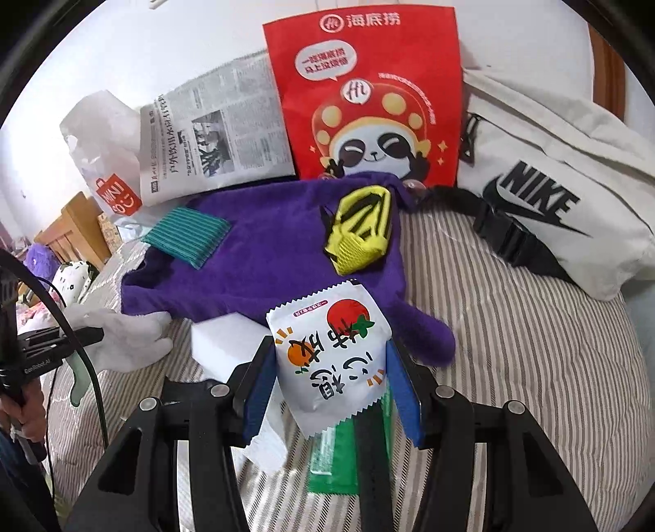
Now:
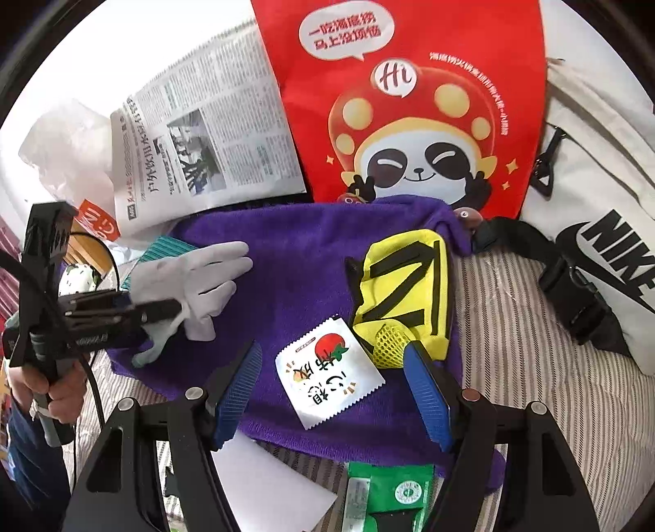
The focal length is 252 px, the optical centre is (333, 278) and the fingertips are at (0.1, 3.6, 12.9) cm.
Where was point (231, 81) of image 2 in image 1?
[246, 91]
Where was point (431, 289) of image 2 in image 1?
[376, 215]
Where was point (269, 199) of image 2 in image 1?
[266, 179]
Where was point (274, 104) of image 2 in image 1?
[276, 109]
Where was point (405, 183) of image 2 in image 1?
[365, 163]
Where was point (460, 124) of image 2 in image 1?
[400, 119]
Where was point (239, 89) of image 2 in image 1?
[251, 97]
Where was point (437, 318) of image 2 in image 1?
[379, 228]
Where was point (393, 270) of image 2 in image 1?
[354, 214]
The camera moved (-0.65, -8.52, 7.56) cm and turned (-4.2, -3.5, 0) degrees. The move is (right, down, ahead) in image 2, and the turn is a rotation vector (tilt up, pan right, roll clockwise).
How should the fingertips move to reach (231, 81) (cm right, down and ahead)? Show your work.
Same point in image 1: (246, 91)
Lens distortion: too large to triangulate
Estimated depth ~ 16.8 cm
Right of the camera ~ -9.6 cm
Down from the camera ~ -18.6 cm
Offset = (right, down, depth) - fingertips = (-9.6, -18.6, 16.8) - (0.1, 3.6, 12.9) = (-9.7, -22.2, 3.9) cm
Between the fingers? no
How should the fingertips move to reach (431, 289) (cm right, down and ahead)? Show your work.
Same point in image 1: (376, 215)
Lens distortion: small
Corrected for the turn = (376, 215) rotated by (4.2, 3.5, 0) degrees = (393, 194)
Shift in y = 194 - 289 = -95 px
Pixels from centre = 194 - 278 = -84 px
Depth = (focal length * move down - pixels from centre * move ahead) / shift = (252 * (-8.52) - (-84) * 7.56) / (-95) = (-2147.04 - (-635.04)) / (-95) = -1512 / (-95) = 15.9 cm
Right of the camera ~ 6.6 cm
Down from the camera ~ 0.8 cm
Offset = (right, down, depth) - fingertips = (6.6, 0.8, 15.9) - (0.1, 3.6, 12.9) = (6.5, -2.8, 3.0) cm
Between the fingers? no
